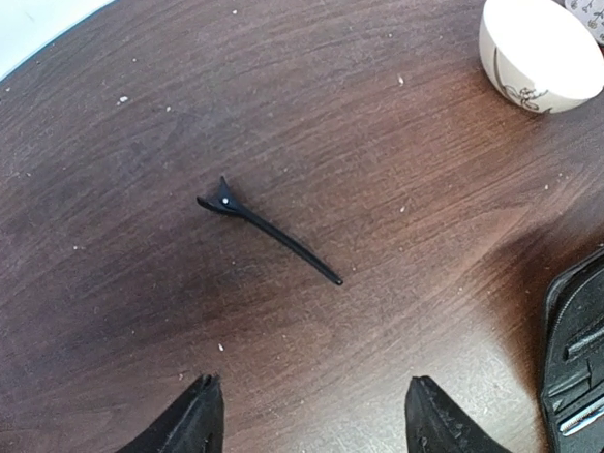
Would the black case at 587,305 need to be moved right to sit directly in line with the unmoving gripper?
no
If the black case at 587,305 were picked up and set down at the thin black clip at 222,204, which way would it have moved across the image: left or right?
left
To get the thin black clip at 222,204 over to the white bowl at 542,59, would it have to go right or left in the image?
right
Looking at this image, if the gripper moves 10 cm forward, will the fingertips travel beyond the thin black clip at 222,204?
no
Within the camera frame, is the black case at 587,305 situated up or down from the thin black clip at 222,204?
down
